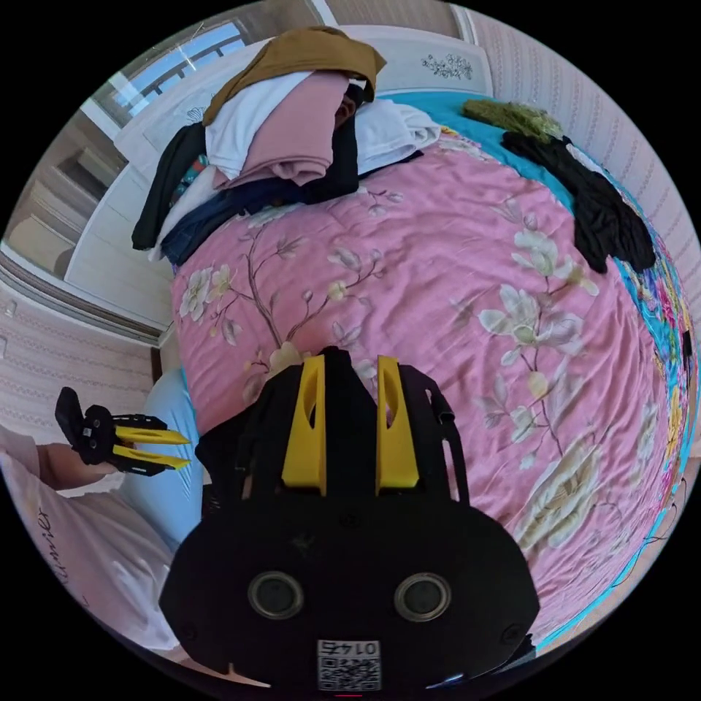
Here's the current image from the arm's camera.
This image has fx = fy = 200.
am i right that the point at 223,274 is further from camera than the point at 455,363
Options: Yes | No
Answer: Yes
I need to know which of the point at 250,258 and the point at 269,351 is farther from the camera.
Options: the point at 269,351 | the point at 250,258
Answer: the point at 250,258
How far back from the lens is the point at 407,346?
Options: 0.19 m | 0.10 m | 0.03 m | 0.05 m
Answer: 0.19 m
Estimate depth: the point at 472,254.
Options: 0.19 m | 0.68 m | 0.36 m
Answer: 0.19 m
